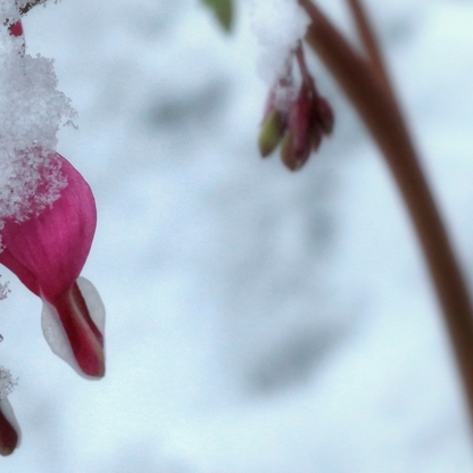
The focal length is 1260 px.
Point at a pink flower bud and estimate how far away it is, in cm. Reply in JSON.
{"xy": [60, 270], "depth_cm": 13.1}
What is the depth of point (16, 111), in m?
0.138
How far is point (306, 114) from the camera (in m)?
0.160
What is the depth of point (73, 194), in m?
0.133
